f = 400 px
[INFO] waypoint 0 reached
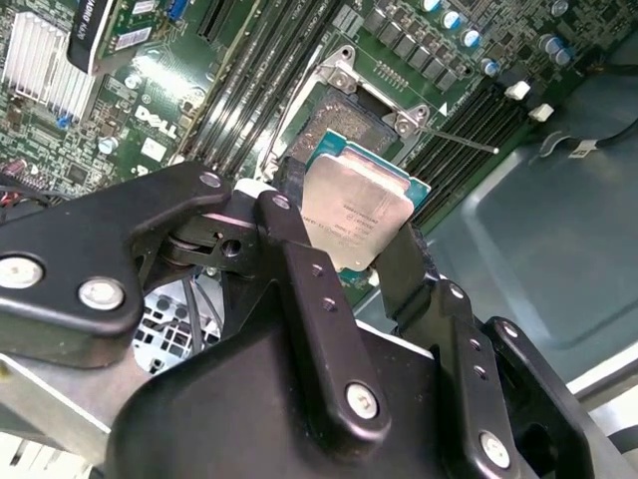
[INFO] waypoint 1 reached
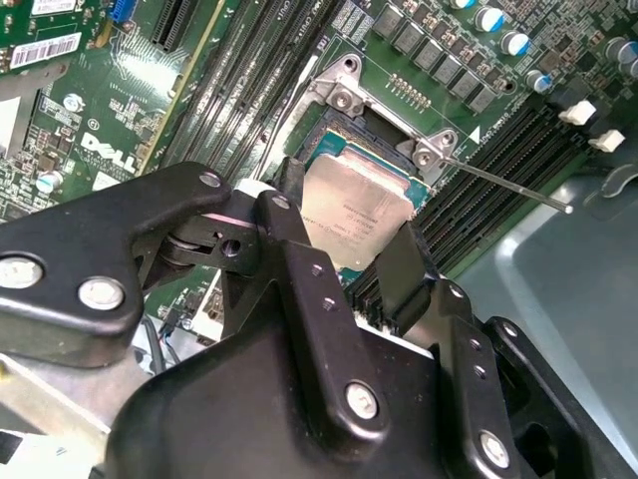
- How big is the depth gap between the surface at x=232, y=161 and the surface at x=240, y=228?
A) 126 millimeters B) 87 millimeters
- B
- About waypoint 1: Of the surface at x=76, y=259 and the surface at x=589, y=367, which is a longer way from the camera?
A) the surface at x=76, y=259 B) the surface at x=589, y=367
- B
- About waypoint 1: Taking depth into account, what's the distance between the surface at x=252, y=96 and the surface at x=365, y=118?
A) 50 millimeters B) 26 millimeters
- A
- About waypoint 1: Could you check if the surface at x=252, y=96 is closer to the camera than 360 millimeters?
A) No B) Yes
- B
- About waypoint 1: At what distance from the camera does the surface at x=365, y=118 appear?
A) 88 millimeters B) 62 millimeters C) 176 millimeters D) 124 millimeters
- C
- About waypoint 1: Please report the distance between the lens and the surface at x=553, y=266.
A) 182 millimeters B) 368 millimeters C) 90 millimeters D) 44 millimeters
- A
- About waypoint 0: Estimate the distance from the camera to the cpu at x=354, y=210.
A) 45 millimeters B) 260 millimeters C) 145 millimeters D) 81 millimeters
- C
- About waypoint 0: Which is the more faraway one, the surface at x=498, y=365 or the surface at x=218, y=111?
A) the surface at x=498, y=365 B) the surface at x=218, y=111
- B
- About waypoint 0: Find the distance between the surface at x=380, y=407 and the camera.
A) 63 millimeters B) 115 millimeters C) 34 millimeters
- A
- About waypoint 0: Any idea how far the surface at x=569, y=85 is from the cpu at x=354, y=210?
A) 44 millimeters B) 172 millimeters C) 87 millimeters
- B
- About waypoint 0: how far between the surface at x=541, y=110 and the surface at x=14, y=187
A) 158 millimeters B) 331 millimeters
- B
